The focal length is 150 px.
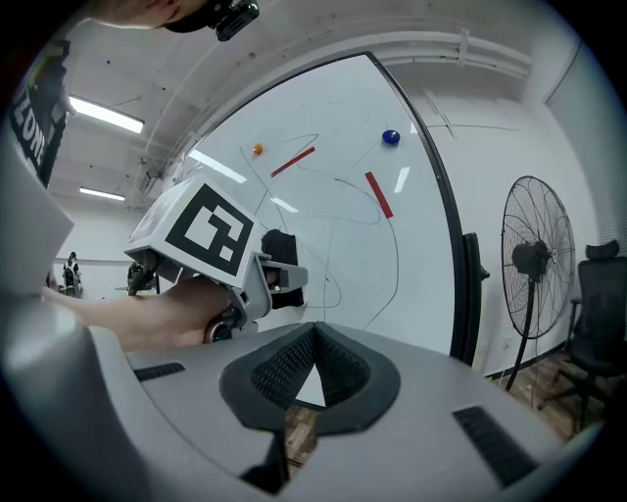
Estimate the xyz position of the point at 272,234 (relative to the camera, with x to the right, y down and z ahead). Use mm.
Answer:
(-71, -24, 246)

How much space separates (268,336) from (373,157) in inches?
10.69

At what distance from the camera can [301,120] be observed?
27.4 centimetres

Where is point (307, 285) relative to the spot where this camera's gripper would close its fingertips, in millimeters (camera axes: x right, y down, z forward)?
(-6, 8, 134)

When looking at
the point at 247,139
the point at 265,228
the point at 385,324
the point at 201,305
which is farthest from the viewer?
the point at 247,139

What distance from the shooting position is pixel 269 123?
12.37 inches

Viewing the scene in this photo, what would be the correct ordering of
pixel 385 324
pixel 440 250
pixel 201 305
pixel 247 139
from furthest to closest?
pixel 247 139 → pixel 385 324 → pixel 440 250 → pixel 201 305

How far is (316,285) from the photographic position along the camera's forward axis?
0.23m

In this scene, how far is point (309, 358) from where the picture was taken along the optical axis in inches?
3.61

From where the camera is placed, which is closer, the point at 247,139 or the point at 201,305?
the point at 201,305

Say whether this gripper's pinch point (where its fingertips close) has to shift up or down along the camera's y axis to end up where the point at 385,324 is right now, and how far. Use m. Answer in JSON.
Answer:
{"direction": "down", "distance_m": 0.055}

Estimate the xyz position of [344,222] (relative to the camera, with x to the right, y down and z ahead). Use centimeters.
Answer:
(4.6, -4.1, 22.3)

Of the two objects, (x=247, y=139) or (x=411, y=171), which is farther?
(x=247, y=139)

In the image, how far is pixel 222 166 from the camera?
373 millimetres

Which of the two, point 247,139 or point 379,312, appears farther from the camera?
point 247,139

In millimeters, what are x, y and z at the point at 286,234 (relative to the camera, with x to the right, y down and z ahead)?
(-46, -23, 236)

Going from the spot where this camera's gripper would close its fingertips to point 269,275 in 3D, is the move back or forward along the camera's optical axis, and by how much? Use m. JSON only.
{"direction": "forward", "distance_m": 0.042}

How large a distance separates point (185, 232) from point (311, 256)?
18.6cm

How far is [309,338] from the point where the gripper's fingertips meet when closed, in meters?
0.02

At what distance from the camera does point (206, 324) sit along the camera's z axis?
0.329 ft

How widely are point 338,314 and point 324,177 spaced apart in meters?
0.23

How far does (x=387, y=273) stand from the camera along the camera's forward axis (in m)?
0.19

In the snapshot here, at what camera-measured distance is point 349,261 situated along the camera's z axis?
217mm

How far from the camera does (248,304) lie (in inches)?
4.00

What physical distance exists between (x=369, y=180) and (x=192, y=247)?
235 mm

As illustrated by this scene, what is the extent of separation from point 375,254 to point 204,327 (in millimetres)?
216

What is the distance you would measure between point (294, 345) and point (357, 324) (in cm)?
15.9
